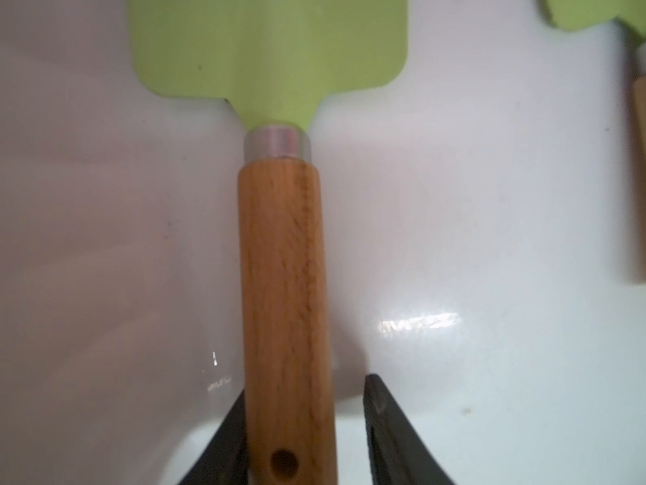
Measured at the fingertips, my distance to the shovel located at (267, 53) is 99 mm.
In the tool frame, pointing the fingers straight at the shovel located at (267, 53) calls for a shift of 12 mm to the left and 96 mm up.
